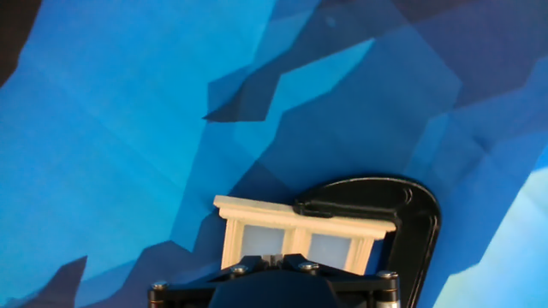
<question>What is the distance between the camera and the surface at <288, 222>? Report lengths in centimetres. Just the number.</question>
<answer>35.1</answer>
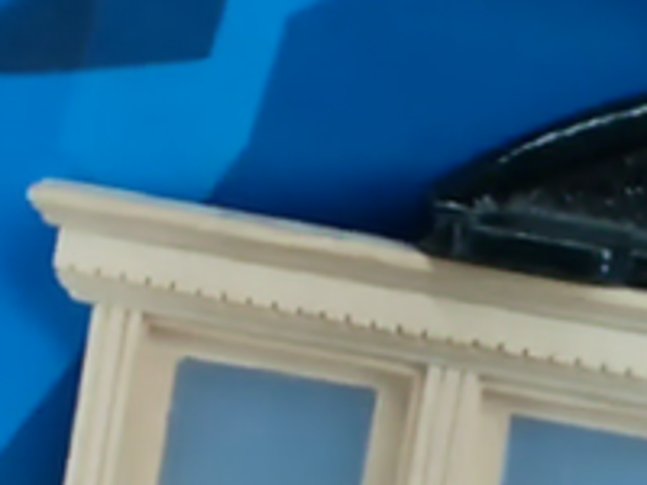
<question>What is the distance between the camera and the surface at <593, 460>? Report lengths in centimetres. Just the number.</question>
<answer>27.9</answer>
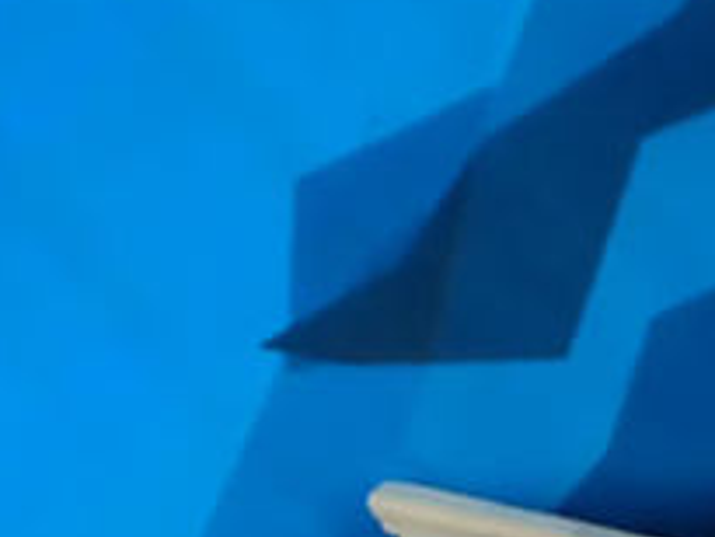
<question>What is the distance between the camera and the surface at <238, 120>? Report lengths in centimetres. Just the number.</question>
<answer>29.1</answer>
